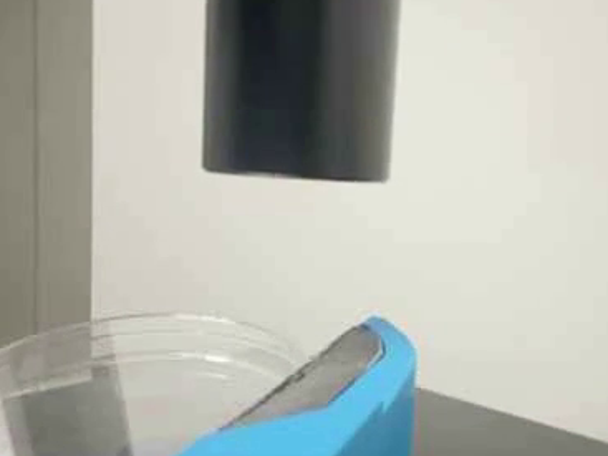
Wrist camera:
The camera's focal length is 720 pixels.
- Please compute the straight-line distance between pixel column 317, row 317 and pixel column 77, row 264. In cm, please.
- 52.6 cm
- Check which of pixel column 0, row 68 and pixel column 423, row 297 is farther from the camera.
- pixel column 423, row 297
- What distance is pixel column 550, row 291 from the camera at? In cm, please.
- 67.4 cm
